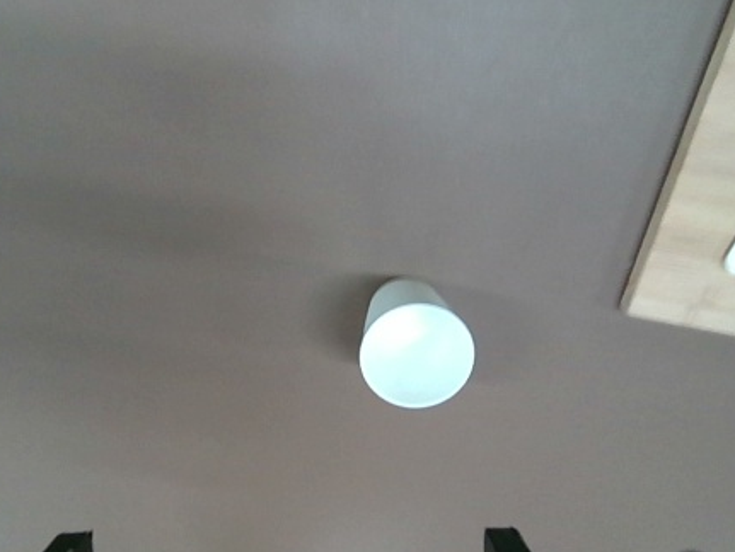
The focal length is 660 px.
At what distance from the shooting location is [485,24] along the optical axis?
45.0 cm

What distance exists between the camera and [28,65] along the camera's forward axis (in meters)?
0.442

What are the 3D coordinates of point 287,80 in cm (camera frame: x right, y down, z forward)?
(-5.6, -13.4, 45.5)

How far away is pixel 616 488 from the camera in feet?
1.903

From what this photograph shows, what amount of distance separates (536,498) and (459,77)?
1.191 feet

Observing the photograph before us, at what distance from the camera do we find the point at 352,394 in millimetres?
538

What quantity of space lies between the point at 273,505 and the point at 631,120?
42.2cm

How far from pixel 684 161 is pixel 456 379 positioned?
22.3 centimetres

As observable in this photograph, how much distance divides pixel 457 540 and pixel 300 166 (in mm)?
363

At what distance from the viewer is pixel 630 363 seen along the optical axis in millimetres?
540

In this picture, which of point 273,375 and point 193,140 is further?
point 273,375

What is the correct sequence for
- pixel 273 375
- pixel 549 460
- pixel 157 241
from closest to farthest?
pixel 157 241 < pixel 273 375 < pixel 549 460

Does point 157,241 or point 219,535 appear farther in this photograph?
point 219,535

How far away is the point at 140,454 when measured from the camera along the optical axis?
0.547 metres

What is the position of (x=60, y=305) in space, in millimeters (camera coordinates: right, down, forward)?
(-239, 23, 500)

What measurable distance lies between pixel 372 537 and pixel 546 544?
0.158 m

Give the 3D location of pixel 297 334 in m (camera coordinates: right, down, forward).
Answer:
(-0.056, 0.047, 0.518)

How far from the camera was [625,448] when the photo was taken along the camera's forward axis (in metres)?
0.567

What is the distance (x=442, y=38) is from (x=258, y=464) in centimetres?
36.7

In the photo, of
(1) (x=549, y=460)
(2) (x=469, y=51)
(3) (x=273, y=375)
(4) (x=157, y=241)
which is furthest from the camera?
(1) (x=549, y=460)

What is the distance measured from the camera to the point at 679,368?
1.783ft

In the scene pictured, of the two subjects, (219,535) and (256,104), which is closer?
(256,104)

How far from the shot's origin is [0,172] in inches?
18.28
